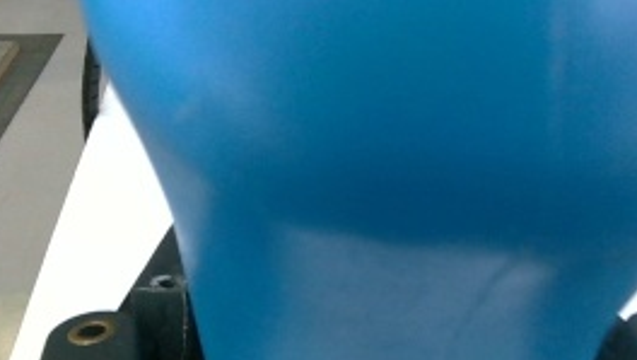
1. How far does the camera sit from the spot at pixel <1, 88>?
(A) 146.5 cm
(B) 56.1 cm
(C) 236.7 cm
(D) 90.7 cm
A
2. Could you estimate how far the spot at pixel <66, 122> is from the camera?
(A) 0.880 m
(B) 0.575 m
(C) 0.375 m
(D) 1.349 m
D
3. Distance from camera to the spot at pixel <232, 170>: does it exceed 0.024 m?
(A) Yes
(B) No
A
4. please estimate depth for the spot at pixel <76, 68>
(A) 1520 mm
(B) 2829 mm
A
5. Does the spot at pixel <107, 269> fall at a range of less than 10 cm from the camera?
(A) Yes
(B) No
B
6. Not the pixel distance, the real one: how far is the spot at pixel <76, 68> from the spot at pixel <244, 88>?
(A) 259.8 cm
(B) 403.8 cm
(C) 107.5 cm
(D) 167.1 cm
D
